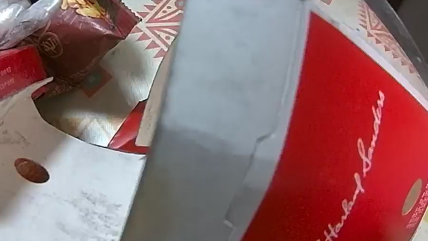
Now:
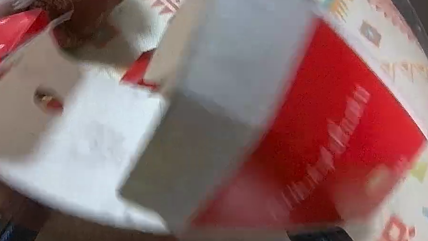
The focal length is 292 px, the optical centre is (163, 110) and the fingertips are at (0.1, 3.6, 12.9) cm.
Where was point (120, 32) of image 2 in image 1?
[113, 78]
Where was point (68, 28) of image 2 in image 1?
[56, 75]
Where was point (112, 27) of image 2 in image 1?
[105, 71]
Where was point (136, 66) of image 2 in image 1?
[131, 117]
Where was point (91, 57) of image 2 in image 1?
[82, 106]
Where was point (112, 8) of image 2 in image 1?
[105, 52]
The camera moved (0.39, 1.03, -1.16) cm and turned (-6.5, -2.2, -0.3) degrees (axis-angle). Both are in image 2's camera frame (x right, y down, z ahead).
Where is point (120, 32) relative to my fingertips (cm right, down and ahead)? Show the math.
Match in image 1: (113, 78)
Lens distortion: too large to triangulate
Depth ≈ 16.7 cm
Right of the camera ≈ -2.6 cm
Down from the camera ≈ -4.6 cm
Offset = (right, down, depth) − fingertips = (-2.6, -4.6, 16.7) − (0.1, 3.6, 12.9) = (-2.7, -8.2, 3.8) cm
If I closed now, would that point be between the fingertips? no
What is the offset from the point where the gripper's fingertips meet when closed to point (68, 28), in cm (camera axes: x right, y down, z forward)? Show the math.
Match in image 1: (56, 75)
Lens distortion: too large to triangulate
Depth ≈ 14.0 cm
Right of the camera ≈ -4.8 cm
Down from the camera ≈ -4.2 cm
Offset = (right, down, depth) − fingertips = (-4.8, -4.2, 14.0) − (0.1, 3.6, 12.9) = (-4.9, -7.8, 1.1) cm
If I closed now, would that point be between the fingertips? no
